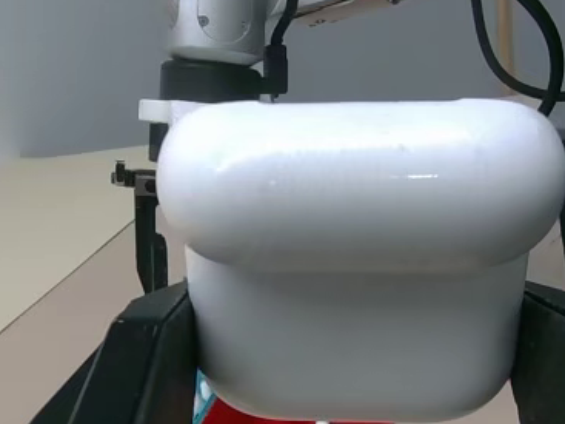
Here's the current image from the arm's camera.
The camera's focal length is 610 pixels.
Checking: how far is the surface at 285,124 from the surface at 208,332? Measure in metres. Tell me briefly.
It's about 0.034m.
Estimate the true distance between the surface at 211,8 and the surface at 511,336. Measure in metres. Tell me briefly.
I get 0.246m.
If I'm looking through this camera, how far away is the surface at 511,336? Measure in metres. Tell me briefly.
Approximately 0.088m.
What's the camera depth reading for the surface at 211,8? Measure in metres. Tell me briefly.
The depth is 0.296m.
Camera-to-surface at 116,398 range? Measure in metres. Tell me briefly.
Approximately 0.067m.
